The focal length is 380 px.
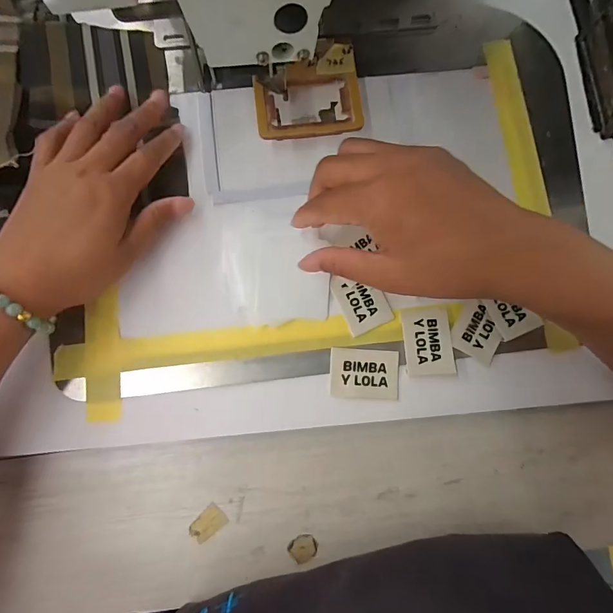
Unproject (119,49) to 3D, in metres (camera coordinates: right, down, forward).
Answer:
(-0.155, -0.213, 0.319)

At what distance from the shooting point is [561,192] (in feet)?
1.009

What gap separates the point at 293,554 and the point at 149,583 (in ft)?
0.331

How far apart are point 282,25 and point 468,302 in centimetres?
21.6

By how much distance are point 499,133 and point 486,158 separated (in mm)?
25

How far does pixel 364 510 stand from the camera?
0.918ft

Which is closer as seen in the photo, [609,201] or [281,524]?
[281,524]

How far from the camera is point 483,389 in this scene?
27.9cm

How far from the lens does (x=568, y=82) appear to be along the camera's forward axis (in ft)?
1.073

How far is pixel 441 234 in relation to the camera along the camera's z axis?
20.0cm

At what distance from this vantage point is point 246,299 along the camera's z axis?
28.3cm

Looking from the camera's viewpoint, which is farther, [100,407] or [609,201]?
[609,201]

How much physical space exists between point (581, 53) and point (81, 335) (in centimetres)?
46.3

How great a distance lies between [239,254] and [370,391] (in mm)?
140

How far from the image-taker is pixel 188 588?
0.874 feet

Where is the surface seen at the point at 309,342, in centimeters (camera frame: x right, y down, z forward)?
(0.2, 2.6, 27.9)

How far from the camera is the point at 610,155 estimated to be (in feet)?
1.025

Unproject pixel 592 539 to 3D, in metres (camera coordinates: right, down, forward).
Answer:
(0.207, 0.169, 0.279)

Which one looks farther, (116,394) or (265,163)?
(265,163)

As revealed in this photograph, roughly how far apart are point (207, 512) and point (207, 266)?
17.8cm

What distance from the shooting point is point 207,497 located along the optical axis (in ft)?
0.914
